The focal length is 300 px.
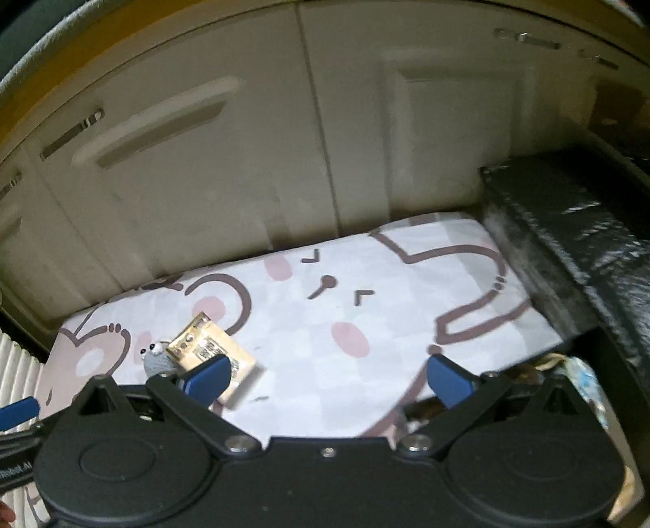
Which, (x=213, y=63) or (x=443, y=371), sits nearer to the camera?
(x=443, y=371)

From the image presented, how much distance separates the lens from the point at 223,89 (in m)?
0.236

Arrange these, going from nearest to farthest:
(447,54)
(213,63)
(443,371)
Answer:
(443,371), (213,63), (447,54)

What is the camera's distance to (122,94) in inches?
8.01

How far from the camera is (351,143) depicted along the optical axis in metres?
0.307

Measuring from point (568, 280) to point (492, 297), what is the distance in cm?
9.2

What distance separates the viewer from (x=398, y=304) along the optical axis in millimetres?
310

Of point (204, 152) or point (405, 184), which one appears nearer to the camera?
point (204, 152)

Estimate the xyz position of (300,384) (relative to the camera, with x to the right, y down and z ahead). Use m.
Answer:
(-0.028, 0.094, 0.265)

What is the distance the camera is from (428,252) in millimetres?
348

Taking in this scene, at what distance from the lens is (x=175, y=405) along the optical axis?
68 mm

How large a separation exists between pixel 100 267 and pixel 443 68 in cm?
51.6

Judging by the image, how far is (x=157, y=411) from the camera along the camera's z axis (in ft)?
0.256

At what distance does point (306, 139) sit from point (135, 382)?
338mm

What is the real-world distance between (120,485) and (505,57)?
0.433 meters

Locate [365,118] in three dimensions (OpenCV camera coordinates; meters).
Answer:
(0.036, -0.174, 0.287)

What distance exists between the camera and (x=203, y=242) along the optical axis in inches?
14.44

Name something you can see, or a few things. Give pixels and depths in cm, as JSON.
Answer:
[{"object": "black foil-wrapped block", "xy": [568, 244], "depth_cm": 22.7}]
